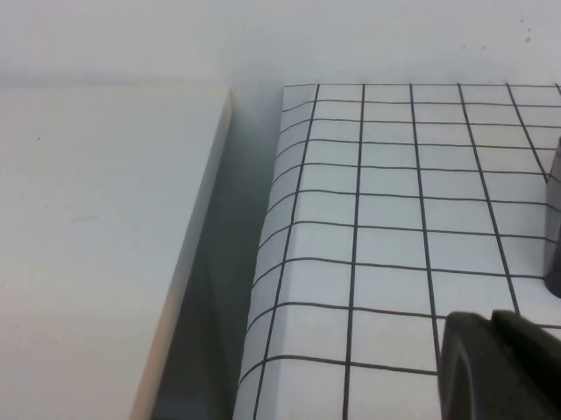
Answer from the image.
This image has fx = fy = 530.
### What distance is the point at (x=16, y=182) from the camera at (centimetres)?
51.7 cm

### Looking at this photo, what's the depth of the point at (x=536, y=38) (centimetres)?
58.1 cm

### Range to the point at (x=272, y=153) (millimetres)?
725 mm

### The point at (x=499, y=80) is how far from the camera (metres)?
0.616 m

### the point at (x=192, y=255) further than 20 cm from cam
yes

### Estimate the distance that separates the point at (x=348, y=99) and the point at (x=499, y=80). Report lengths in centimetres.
17.5 cm

